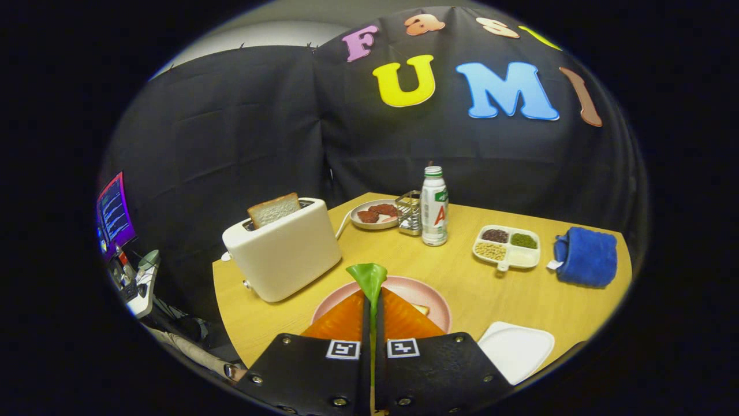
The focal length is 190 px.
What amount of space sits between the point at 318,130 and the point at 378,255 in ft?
3.207

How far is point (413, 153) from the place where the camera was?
0.736 metres

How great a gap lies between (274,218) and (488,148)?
0.669m

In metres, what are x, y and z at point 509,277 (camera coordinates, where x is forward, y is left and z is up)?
(0.276, -0.257, -0.135)

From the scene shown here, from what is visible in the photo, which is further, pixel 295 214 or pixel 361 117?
pixel 361 117

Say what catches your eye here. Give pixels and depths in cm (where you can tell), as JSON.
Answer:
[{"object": "white tray", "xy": [516, 349]}, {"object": "pink plate", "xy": [430, 292], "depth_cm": 27.8}, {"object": "blue cloth", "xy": [586, 255]}, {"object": "white bottle", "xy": [433, 207], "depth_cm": 38.7}, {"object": "white toaster", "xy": [286, 249], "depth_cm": 30.5}, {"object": "leafy greens", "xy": [369, 275]}]

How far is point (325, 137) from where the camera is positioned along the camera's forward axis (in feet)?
3.395

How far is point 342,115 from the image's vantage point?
889mm

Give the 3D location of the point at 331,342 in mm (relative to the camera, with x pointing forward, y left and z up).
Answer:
(62, 19, -63)

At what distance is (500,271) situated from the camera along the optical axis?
0.298 meters

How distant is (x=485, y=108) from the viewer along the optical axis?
1.527 ft

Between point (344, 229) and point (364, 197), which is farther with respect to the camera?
point (364, 197)

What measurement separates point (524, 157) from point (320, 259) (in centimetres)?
69.0

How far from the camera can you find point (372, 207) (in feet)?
2.209

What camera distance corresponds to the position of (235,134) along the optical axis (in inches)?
26.59

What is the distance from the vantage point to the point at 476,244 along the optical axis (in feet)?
1.239

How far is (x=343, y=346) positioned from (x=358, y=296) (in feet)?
0.204
